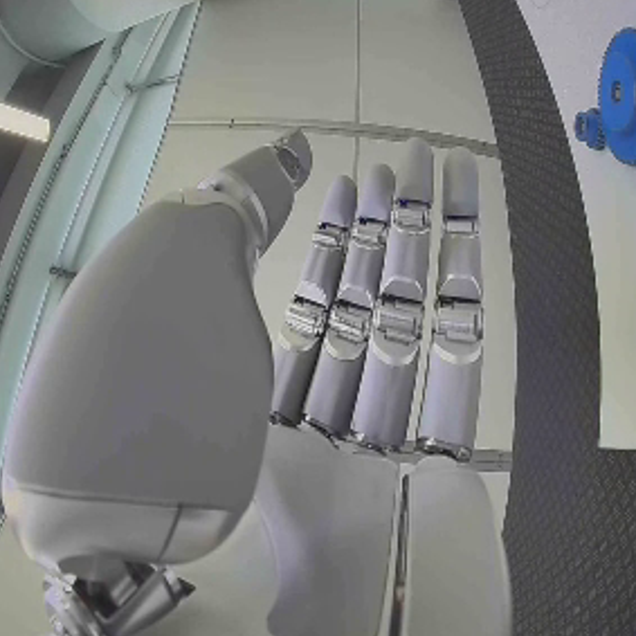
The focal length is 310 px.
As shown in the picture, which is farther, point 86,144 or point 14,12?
point 86,144

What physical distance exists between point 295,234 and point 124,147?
1405 mm

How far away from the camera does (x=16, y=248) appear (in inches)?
40.40

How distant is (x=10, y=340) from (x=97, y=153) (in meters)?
1.116

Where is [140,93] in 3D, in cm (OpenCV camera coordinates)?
(-119.8, -124.4, 161.8)

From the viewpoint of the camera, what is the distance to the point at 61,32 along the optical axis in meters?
0.947

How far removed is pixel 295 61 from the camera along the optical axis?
1147 millimetres

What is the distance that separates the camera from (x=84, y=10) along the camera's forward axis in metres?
0.897

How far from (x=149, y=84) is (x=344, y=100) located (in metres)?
1.494

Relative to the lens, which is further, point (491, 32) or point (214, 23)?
point (214, 23)

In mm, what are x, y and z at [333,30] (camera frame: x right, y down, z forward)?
(130, -1049, 1171)

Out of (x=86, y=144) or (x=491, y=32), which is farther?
(x=86, y=144)

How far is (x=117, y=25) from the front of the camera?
1.066 m

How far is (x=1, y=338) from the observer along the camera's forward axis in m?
1.005

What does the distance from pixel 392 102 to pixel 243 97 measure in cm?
62.6

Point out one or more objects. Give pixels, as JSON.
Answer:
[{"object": "blue gear", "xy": [628, 100]}]

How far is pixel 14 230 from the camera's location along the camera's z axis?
98.4 cm

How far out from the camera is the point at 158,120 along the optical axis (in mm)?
1548
